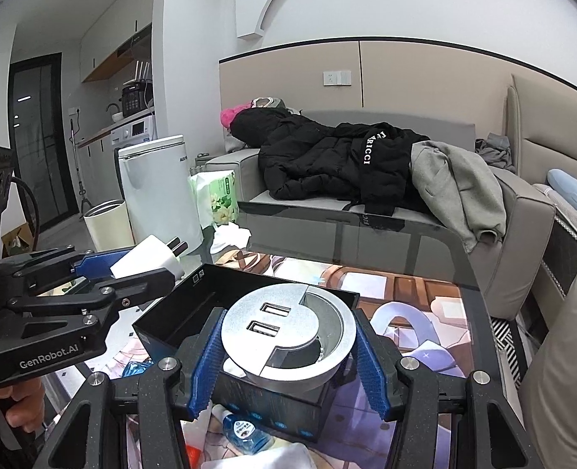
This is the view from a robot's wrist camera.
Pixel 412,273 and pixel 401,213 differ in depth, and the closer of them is pixel 412,273.
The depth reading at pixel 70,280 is 13.4cm.
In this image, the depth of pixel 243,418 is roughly 17.2cm.
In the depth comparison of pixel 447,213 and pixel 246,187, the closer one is pixel 447,213.
